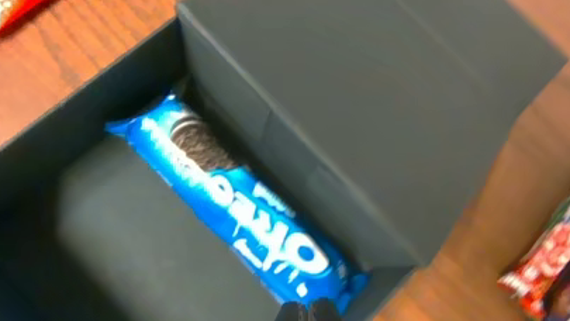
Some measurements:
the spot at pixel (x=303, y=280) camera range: 27.4 cm.
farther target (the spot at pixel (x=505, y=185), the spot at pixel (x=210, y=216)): The spot at pixel (x=505, y=185).
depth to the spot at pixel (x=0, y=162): 24.4 cm.
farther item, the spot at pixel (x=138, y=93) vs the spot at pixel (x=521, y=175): The spot at pixel (x=521, y=175).
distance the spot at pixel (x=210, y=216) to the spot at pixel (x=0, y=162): 11.5 cm.
